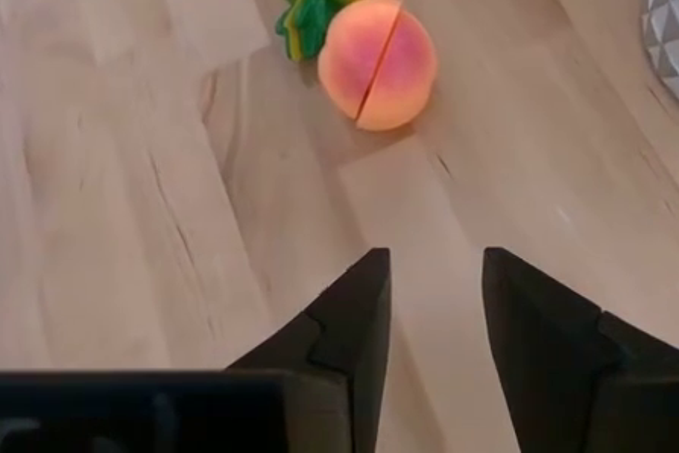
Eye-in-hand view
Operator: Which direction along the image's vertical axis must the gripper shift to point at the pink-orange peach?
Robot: up
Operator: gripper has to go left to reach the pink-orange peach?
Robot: yes
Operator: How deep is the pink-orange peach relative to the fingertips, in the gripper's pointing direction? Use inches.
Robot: 4.1 inches
